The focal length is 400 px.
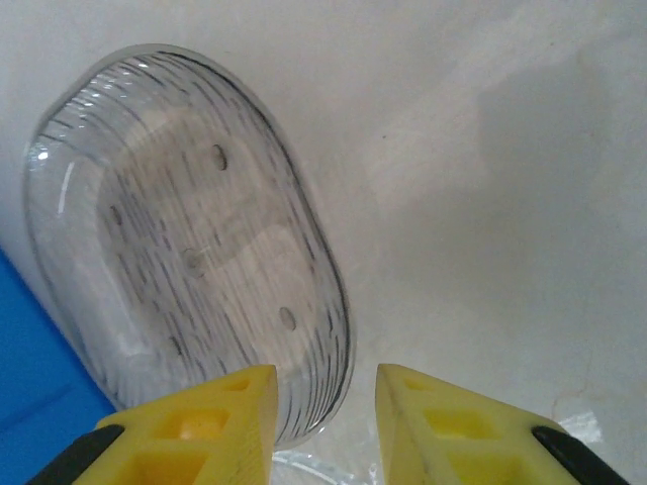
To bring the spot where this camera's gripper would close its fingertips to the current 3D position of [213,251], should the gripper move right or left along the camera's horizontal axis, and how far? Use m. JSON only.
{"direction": "left", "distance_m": 0.043}

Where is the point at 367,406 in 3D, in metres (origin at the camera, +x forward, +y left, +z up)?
(0.143, -0.017, -0.059)

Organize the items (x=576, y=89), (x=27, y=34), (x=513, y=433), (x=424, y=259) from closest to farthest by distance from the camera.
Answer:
(x=513, y=433) → (x=576, y=89) → (x=424, y=259) → (x=27, y=34)

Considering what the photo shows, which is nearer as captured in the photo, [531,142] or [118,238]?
[531,142]

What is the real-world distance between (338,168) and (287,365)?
0.260ft

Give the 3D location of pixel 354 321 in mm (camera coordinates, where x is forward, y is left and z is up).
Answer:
(136, -11, -27)

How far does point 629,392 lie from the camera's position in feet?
0.34

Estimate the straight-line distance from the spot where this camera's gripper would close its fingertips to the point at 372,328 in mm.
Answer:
43

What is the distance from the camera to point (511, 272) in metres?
0.11

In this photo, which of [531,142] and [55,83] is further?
[55,83]

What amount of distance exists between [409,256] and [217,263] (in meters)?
0.08

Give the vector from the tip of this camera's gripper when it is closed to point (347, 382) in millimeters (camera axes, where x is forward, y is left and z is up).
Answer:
(50, -8, -17)

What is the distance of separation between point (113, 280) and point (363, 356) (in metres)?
0.13

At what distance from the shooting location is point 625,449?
0.11m

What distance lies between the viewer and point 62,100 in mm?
171

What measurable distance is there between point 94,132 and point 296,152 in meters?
0.10

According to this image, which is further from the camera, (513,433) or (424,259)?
(424,259)

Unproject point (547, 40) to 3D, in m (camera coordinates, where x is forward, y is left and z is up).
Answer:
(0.092, -0.053, 0.047)

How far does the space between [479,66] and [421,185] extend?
1.32 inches

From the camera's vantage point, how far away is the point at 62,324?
220 mm

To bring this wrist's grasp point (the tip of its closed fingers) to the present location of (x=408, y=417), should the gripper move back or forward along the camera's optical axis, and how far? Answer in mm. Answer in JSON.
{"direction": "back", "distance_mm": 28}

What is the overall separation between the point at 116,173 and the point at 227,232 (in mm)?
61

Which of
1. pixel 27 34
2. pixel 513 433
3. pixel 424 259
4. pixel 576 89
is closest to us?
pixel 513 433

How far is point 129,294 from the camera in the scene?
186 mm

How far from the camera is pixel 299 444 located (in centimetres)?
16.3

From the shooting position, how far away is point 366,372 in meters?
0.14

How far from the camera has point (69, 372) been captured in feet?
0.69
